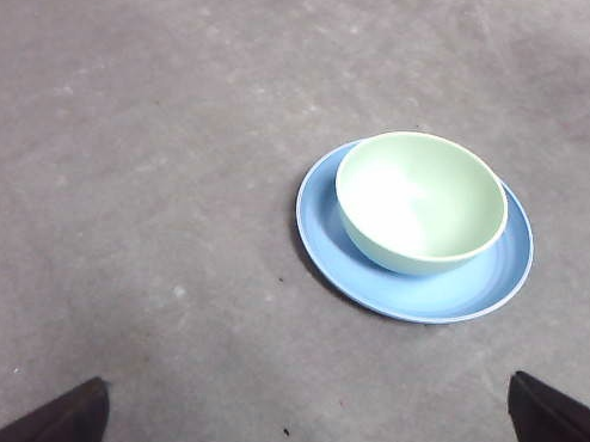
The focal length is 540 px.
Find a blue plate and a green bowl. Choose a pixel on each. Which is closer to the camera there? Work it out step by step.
Blue plate: pixel (467, 292), depth ~ 43.6 cm
Green bowl: pixel (423, 204), depth ~ 49.2 cm
Depths: 43.6 < 49.2
Closer to the camera: blue plate
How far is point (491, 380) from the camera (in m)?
0.40
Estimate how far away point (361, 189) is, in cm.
48.0
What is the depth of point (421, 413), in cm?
38.3
